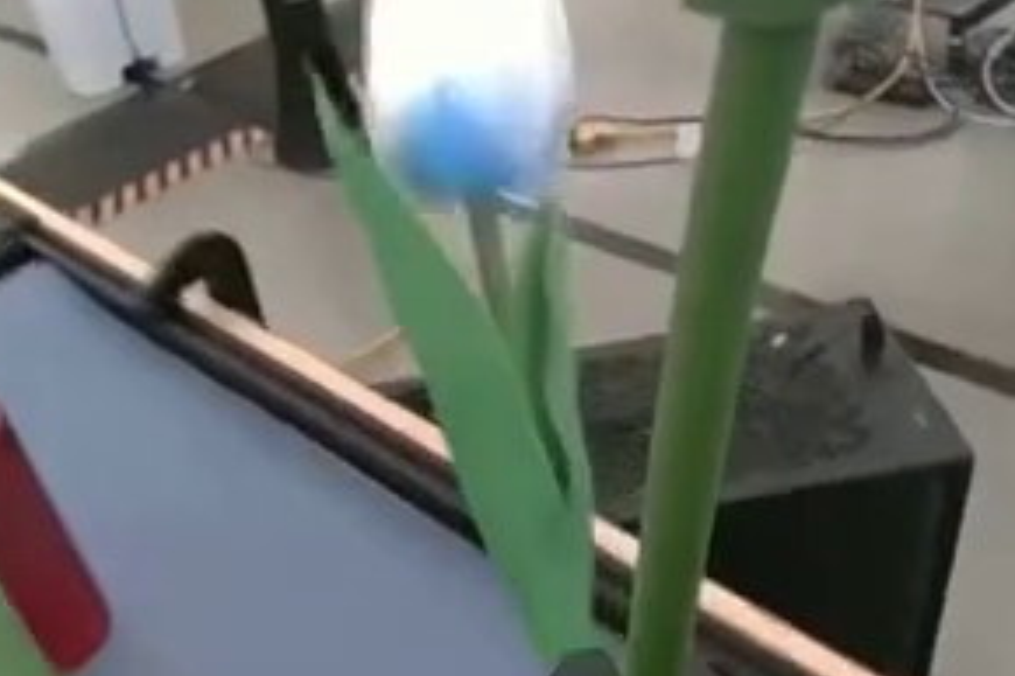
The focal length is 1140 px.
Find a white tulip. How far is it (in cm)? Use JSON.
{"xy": [467, 47], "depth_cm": 17.1}
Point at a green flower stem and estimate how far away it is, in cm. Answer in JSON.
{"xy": [764, 57], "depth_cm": 6.2}
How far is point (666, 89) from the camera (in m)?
3.033
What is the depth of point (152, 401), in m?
0.610
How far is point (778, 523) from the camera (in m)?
0.931
